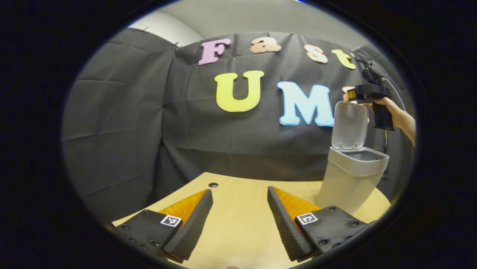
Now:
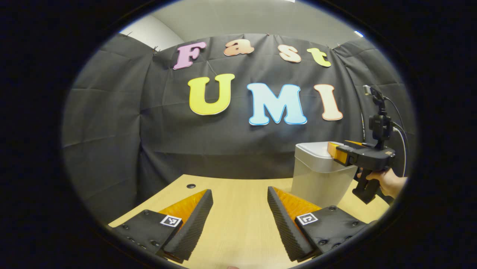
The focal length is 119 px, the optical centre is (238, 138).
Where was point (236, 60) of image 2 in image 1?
[264, 57]
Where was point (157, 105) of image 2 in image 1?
[181, 100]
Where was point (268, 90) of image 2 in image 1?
[299, 89]
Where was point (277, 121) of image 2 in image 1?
[308, 121]
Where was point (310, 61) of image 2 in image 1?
[337, 62]
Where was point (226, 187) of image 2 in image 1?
[249, 187]
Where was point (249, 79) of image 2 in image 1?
[278, 77]
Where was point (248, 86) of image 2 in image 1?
[278, 85]
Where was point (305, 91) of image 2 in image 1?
[334, 92]
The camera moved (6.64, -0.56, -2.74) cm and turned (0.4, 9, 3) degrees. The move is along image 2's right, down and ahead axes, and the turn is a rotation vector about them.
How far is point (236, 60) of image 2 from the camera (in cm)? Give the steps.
Same point in image 1: (264, 57)
Lens distortion: too large to triangulate
Depth by eye ≈ 76.6 cm
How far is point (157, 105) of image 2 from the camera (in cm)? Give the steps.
Same point in image 1: (181, 100)
Lens distortion: too large to triangulate
Depth by eye ≈ 79.1 cm
